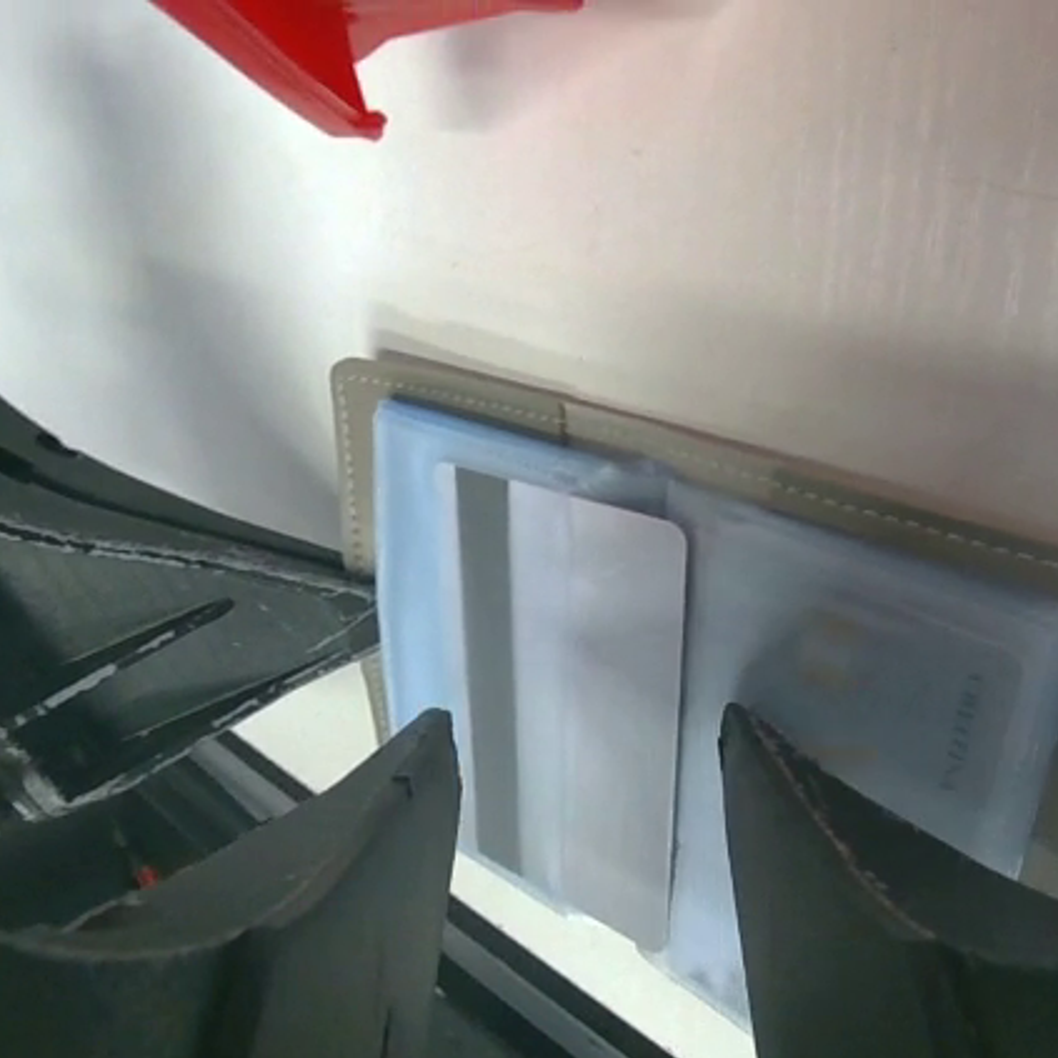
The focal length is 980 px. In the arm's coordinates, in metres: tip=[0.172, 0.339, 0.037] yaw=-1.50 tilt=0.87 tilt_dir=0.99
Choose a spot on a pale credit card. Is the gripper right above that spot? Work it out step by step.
Pale credit card: at (594, 689)
Where the gripper would land: (683, 680)
Offset right in the image ≈ -0.020 m
Offset up in the image ≈ -0.008 m
Image right, in the arm's axes = (cos(yaw), sin(yaw)) = (cos(-1.50), sin(-1.50)) = (0.071, -0.997)
Image up, in the arm's axes = (-sin(yaw), cos(yaw)) = (0.997, 0.071)
Move = offset right * image right + offset up * image up = -0.020 * (0.071, -0.997) + (-0.008) * (0.997, 0.071) = (-0.009, 0.019) m
Goal = tip + move = (0.172, 0.339) + (-0.009, 0.019) = (0.163, 0.358) m
Distance to move = sqrt((-0.009)^2 + 0.019^2) = 0.021 m
Lined up (within 0.02 m)? 0.021 >= 0.02, so no
